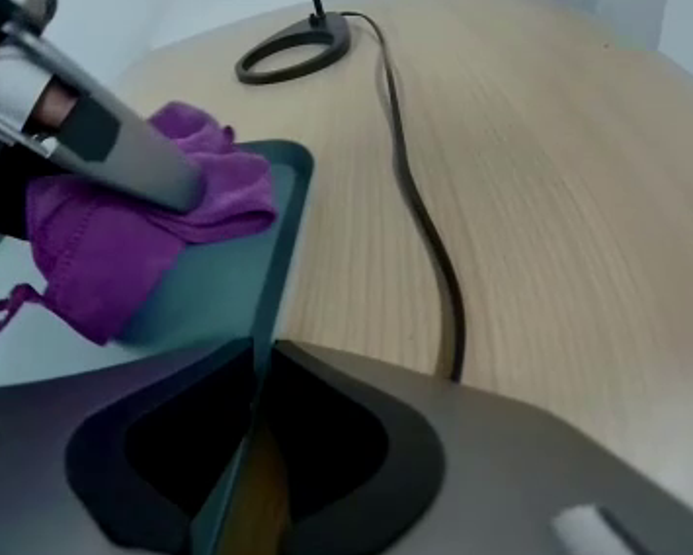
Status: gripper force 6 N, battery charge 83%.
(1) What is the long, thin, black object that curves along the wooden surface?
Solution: It is a cable.
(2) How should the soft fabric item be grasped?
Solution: Pinch a fold gently.
(3) Depth estimate for point x=448, y=165, please. Answer in a sentence.
Solution: The camera depth at point x=448, y=165 is 15.5 cm.
(4) How far away does point x=32, y=118 sit from the point where this was shot? Answer in a sentence.
Solution: Seen from the camera, point x=32, y=118 lies at a depth of 5.1 cm.
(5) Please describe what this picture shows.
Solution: A robot gripper is seen close up over a light wooden table, where another gripper is at a purple cloth on a teal tray, with a black cable and a dark ring-shaped base nearby.
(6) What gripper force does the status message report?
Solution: The reported gripper force is 6 N.
(7) Measure the straight-line distance from the cloth at pixel x=127, y=221 to point x=32, y=118. Answer in a sentence.
Solution: The direct distance between the cloth at pixel x=127, y=221 and point x=32, y=118 works out to 6.1 cm.
